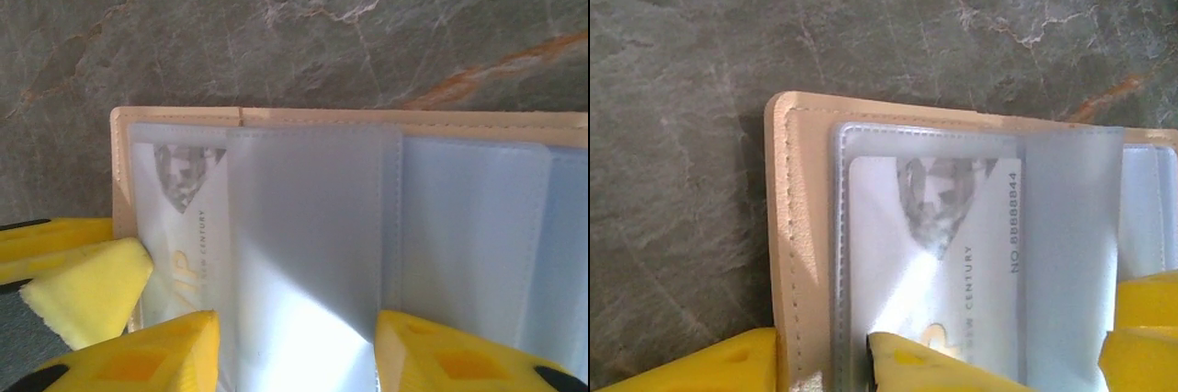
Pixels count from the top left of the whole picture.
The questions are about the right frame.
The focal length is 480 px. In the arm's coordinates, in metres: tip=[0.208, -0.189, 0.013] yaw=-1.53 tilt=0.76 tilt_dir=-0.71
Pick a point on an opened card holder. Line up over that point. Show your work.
Opened card holder: pixel (800, 194)
Spot straight below the gripper: (826, 361)
Error right in the image ~ -0.007 m
Error up in the image ~ 0.032 m
Image right, in the arm's axes = (cos(yaw), sin(yaw)) = (cos(-1.53), sin(-1.53)) = (0.041, -0.999)
Image up, in the arm's axes = (-sin(yaw), cos(yaw)) = (0.999, 0.041)
Move = error right * image right + error up * image up = -0.007 * (0.041, -0.999) + 0.032 * (0.999, 0.041) = (0.032, 0.008) m
Goal = tip + move = (0.208, -0.189) + (0.032, 0.008) = (0.240, -0.181) m
Length of the move = sqrt(0.032**2 + 0.008**2) = 0.033 m
Lined up before the move (within 0.02 m)? 0.033 >= 0.02, so no
